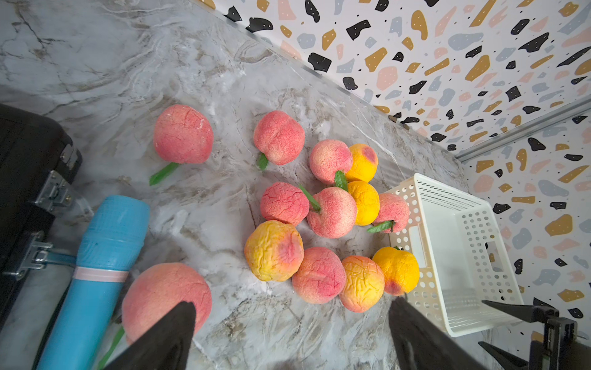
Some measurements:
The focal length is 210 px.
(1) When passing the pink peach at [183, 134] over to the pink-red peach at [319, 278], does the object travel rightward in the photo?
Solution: Yes.
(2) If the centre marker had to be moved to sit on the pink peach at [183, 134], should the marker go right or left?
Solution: Left.
